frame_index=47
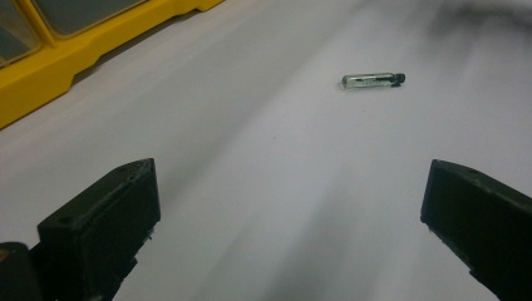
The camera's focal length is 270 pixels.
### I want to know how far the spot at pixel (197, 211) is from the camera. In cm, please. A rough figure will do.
Approx. 15 cm.

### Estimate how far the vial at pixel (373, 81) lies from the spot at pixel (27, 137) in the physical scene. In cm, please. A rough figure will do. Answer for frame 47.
Approx. 24 cm.

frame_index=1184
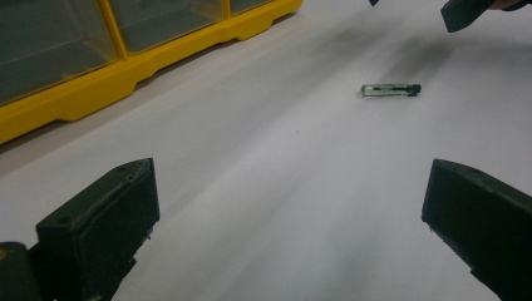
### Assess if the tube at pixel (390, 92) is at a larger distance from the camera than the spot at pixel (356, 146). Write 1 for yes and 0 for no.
1

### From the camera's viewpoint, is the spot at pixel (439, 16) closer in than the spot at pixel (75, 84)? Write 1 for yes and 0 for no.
0

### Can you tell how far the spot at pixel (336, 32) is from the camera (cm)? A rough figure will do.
Approx. 34 cm.

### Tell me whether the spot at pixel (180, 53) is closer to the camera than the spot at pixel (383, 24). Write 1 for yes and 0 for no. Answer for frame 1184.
1

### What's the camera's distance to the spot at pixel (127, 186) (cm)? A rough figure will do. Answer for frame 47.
Approx. 7 cm.

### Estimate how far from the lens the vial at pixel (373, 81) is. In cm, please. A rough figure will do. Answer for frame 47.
Approx. 22 cm.

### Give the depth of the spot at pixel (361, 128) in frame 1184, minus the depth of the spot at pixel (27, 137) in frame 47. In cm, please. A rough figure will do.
5 cm.

